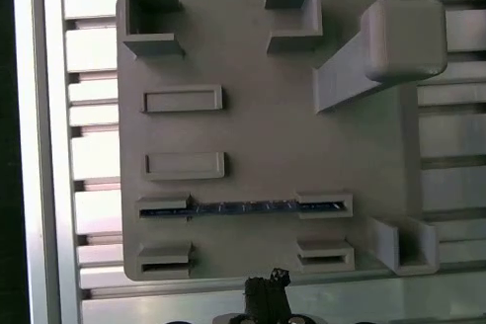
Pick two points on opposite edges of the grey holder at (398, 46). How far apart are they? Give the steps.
Physical span ≈ 3.0 cm
Edge pixels: (364, 12), (387, 85)
Span in the image = sqrt((387 - 364)^2 + (85 - 12)^2) = 77 px
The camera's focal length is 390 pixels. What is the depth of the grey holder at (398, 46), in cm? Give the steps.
Distance from the camera = focal length * physical span / span in the image = 390 * 3.0 / 77 = 15.2 cm
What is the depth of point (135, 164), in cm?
28.0
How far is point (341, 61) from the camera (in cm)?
21.7
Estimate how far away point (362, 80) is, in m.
0.180
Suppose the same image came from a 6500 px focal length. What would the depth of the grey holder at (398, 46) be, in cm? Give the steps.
Distance from the camera = focal length * physical span / span in the image = 6500 * 3.0 / 77 = 253.2 cm
